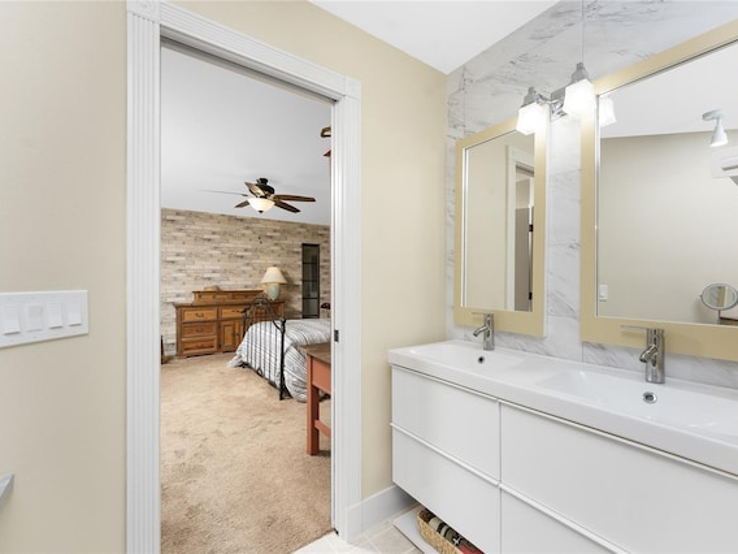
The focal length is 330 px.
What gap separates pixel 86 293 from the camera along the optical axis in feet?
3.45

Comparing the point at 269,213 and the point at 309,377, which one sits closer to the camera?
the point at 309,377

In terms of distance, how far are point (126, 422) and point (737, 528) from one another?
5.63 feet

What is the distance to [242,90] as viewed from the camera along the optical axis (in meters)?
2.55

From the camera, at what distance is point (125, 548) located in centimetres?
113

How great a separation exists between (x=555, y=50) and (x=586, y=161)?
0.61 metres

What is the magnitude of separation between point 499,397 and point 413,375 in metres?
0.51

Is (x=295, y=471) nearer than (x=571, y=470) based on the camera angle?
No

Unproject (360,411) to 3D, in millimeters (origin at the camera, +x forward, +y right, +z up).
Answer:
(1773, -42, -722)

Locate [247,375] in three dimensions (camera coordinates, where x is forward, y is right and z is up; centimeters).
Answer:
(475, -172, -140)

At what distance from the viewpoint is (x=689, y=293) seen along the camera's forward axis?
1.21 metres

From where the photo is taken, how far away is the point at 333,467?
5.80ft

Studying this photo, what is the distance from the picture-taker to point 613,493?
94cm

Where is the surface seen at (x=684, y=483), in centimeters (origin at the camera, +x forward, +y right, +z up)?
(81, 80, -52)

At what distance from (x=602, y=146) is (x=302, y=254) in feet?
21.1

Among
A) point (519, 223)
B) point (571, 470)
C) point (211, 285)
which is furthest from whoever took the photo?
point (211, 285)

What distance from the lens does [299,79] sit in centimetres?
157

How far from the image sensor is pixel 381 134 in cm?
185

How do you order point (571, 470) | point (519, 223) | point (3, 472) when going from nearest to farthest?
point (3, 472) < point (571, 470) < point (519, 223)

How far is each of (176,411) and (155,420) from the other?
2.69 metres

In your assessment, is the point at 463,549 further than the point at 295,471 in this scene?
No

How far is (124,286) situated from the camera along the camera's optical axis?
3.74 ft

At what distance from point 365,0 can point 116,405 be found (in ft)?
6.48
